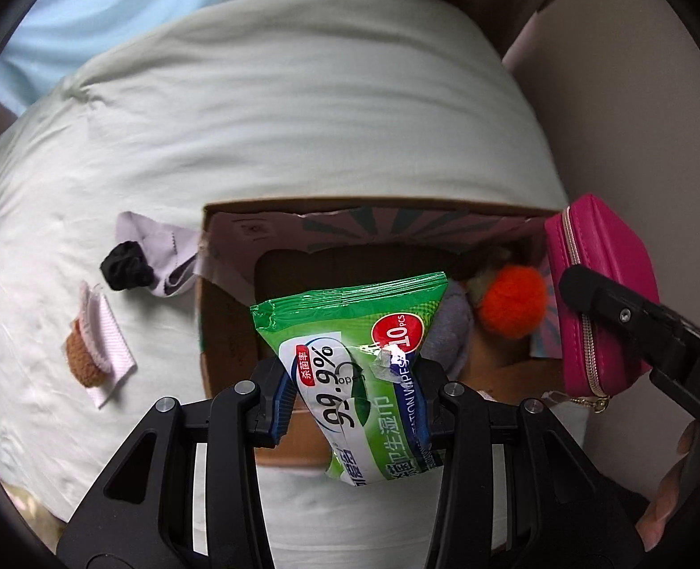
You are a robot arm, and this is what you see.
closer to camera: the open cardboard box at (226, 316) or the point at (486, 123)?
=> open cardboard box at (226, 316)
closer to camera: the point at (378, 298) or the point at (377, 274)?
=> point at (378, 298)
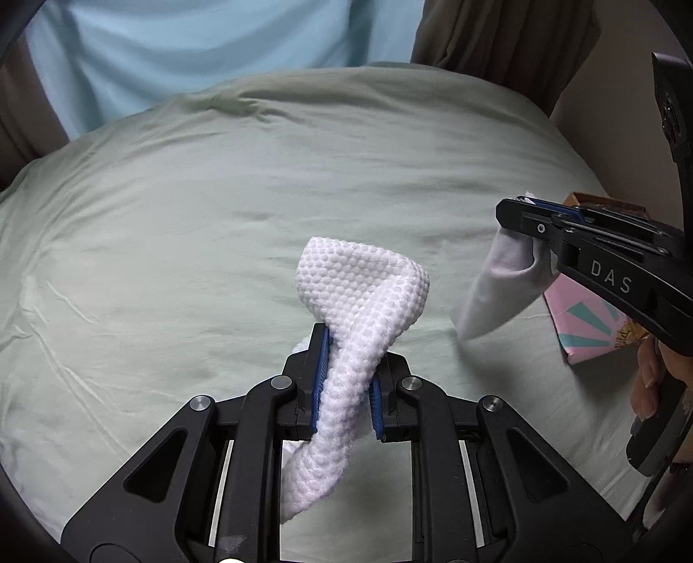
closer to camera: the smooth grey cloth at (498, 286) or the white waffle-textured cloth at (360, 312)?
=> white waffle-textured cloth
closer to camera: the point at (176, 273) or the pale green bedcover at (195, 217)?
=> point at (176, 273)
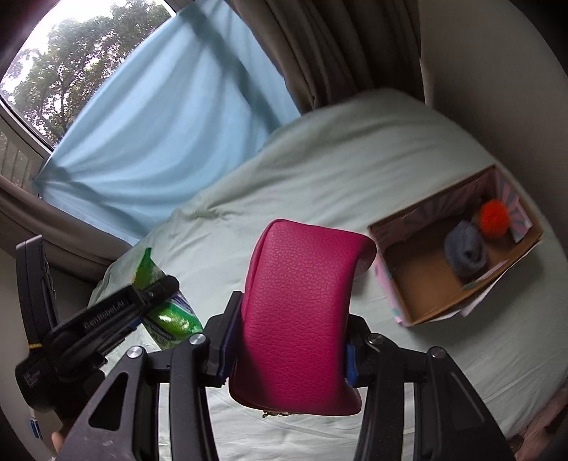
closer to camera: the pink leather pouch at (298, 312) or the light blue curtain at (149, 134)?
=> pink leather pouch
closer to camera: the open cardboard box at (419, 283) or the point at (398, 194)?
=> open cardboard box at (419, 283)
